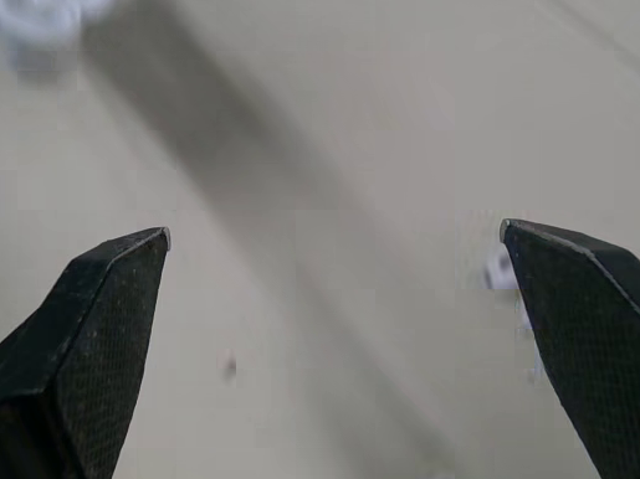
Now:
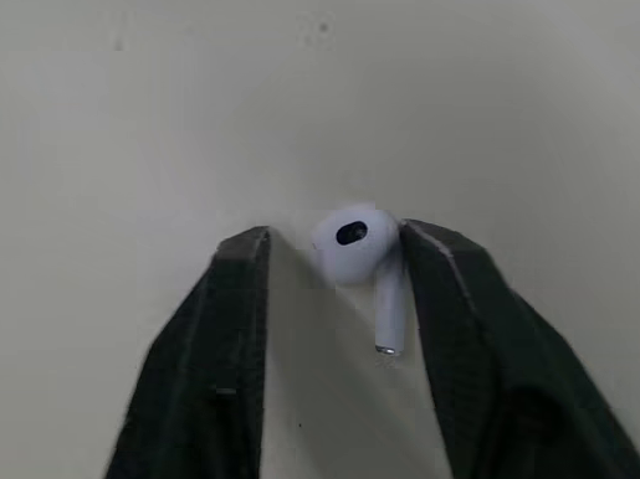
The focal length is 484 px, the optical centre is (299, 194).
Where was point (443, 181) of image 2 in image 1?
[537, 221]
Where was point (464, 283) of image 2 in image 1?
on the gripper
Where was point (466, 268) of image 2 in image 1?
on the gripper
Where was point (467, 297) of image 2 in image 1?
on the gripper
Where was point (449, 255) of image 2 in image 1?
on the gripper
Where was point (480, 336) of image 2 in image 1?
on the gripper
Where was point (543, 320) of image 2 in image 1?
on the gripper
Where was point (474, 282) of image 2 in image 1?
on the gripper
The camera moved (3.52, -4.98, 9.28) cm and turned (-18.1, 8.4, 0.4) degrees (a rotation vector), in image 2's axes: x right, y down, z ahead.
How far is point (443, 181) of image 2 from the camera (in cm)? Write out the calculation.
Same point in image 1: (537, 221)
Lens distortion: small
Corrected for the turn = (537, 221) rotated by (18.1, -8.4, -0.4) degrees = (460, 66)
Disparity in y = 66 − 181 = -115 px
Pixels from centre = 66 − 194 = -128 px
Depth = (focal length × move down − pixels from centre × move ahead) ÷ disparity = (484 × (-4.98) − (-128) × 9.28) ÷ (-115) = (-2410.32 − (-1187.84)) ÷ (-115) = -1222.48 ÷ (-115) = 10.6 cm
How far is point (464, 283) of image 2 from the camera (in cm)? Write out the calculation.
Same point in image 1: it moves with the camera, so can't triangulate
Depth ≈ 6.9 cm
